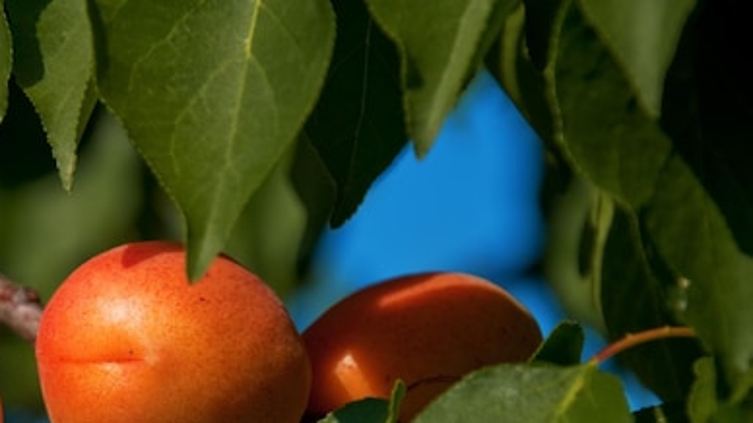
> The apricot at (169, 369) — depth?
Roughly 0.520m.
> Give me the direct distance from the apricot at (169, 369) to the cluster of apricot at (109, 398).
Roughly 0.012m.
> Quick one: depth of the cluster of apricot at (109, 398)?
Roughly 0.522m.
